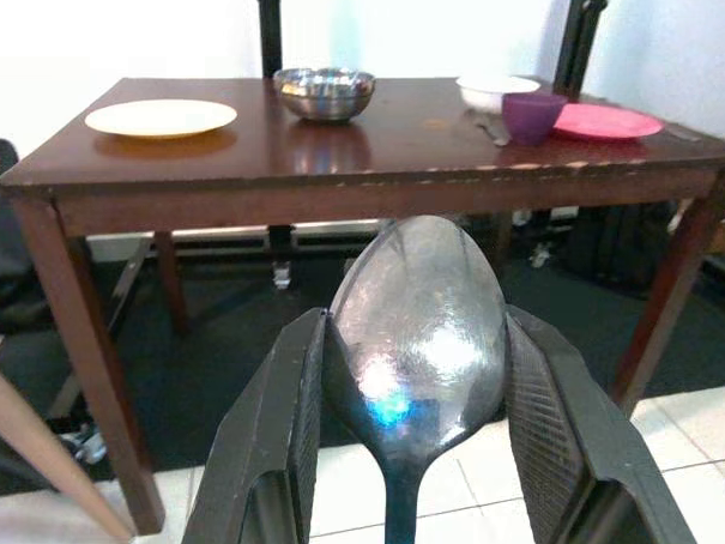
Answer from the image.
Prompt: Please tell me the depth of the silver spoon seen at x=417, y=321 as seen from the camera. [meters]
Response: Roughly 0.10 m.

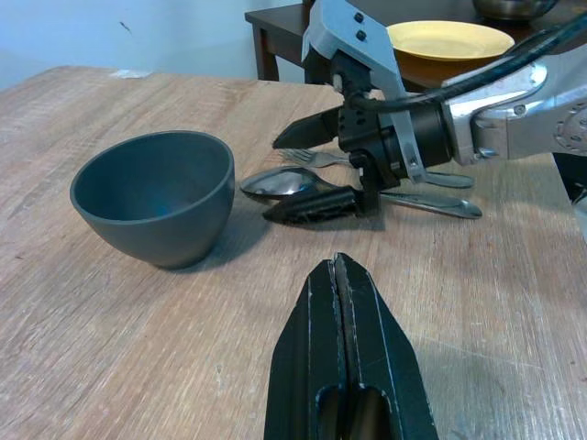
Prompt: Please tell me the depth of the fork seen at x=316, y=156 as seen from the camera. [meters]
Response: Roughly 0.34 m.

